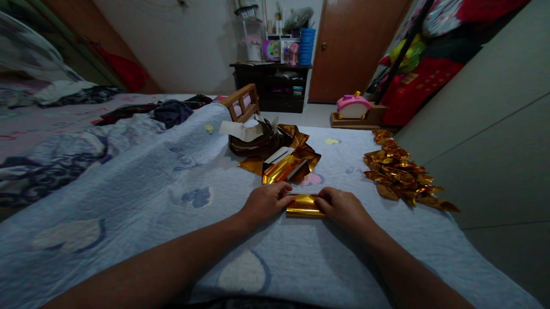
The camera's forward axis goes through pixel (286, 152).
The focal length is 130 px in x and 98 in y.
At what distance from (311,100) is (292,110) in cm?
68.8

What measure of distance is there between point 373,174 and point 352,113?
861 millimetres

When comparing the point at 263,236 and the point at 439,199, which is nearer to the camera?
the point at 263,236

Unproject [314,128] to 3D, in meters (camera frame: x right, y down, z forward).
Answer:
(0.126, -0.141, 0.600)

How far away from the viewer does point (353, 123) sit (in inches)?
43.82

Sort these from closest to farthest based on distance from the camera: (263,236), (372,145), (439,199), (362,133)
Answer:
1. (263,236)
2. (439,199)
3. (372,145)
4. (362,133)

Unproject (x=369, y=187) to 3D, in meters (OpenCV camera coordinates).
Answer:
(0.220, 0.122, 0.352)

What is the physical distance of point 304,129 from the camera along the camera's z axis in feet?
1.968

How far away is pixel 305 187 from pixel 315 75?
2.312m

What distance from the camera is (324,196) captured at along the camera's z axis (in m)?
0.303

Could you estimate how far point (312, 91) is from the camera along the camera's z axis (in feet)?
7.135

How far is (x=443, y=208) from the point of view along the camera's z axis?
30.5 cm

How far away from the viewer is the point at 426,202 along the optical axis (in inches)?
12.44

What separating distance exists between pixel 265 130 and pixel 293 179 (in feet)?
0.683

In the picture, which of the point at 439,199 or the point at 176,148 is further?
the point at 176,148

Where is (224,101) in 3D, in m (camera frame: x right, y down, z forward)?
(-0.296, -0.326, 0.643)

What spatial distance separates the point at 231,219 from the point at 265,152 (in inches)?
9.87

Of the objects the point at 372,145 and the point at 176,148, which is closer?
the point at 176,148

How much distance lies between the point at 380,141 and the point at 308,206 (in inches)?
16.76

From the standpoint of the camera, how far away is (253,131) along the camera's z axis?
1.476 ft

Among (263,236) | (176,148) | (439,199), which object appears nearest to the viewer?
(263,236)

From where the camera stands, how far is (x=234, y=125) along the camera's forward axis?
1.357ft

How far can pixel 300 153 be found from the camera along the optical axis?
43.7cm
